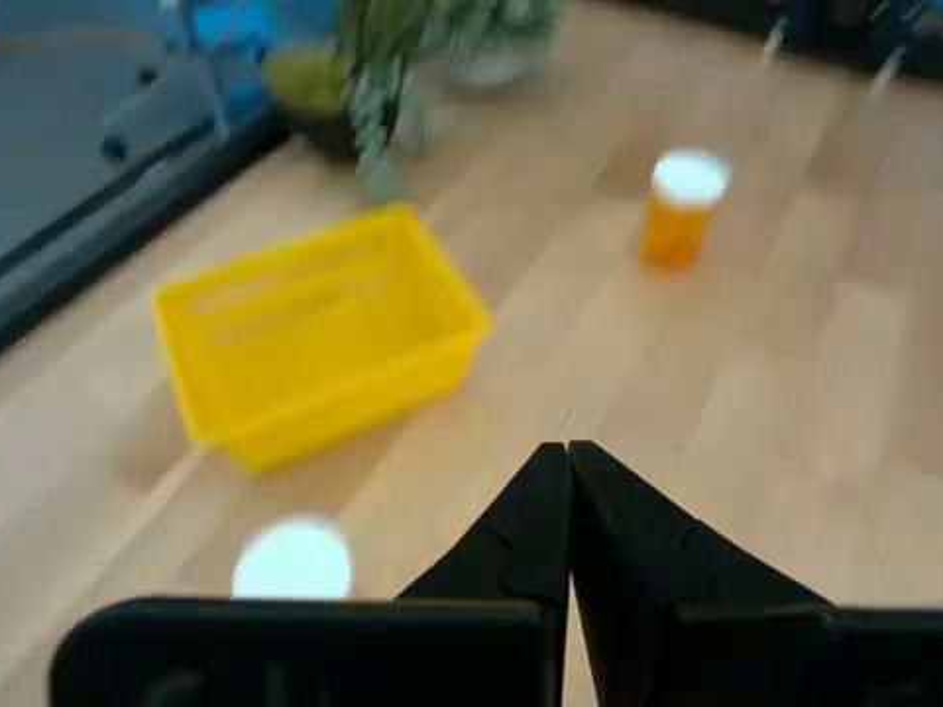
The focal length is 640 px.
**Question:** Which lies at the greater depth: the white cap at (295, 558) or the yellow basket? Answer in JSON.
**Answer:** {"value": "yellow basket"}

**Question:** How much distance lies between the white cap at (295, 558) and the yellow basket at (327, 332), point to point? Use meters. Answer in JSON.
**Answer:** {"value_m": 0.178}

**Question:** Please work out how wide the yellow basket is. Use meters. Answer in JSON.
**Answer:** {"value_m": 0.150}

